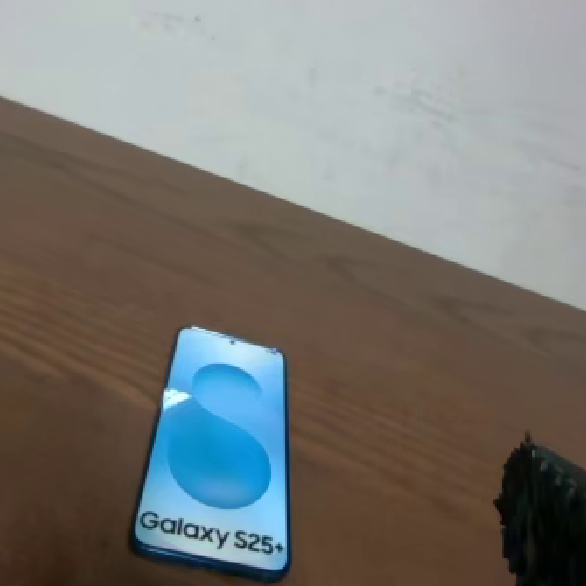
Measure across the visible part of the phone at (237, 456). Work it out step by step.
Real size ≈ 7.1 cm
Endpoints: (155, 438), (287, 467)
Size in the image = √((287 - 155)² + (467 - 438)²) = 135 px
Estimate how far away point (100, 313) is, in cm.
37.3
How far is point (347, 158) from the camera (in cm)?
58.9
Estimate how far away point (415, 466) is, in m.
0.35
